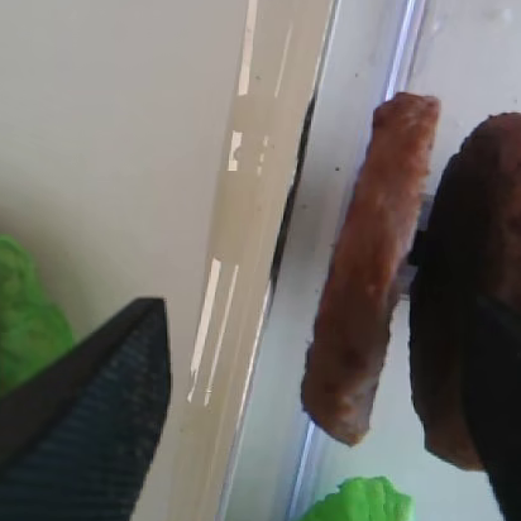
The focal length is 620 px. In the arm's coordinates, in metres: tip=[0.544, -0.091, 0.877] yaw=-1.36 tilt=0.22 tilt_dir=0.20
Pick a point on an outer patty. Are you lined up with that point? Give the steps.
Outer patty: pixel (361, 294)
Spot straight below the gripper: (316, 334)
Gap right in the image ≈ 0.009 m
Gap up in the image ≈ 0.009 m
Image right, in the arm's axes = (cos(yaw), sin(yaw)) = (cos(-1.36), sin(-1.36)) = (0.209, -0.978)
Image up, in the arm's axes = (-sin(yaw), cos(yaw)) = (0.978, 0.209)
Move = gap right * image right + gap up * image up = 0.009 * (0.209, -0.978) + 0.009 * (0.978, 0.209) = (0.011, -0.007) m
New position = tip + move = (0.544, -0.091) + (0.011, -0.007) = (0.555, -0.098) m
Distance to move = sqrt(0.011^2 + (-0.007)^2) = 0.013 m
Lined up (within 0.02 m)? 0.013 < 0.02, so yes
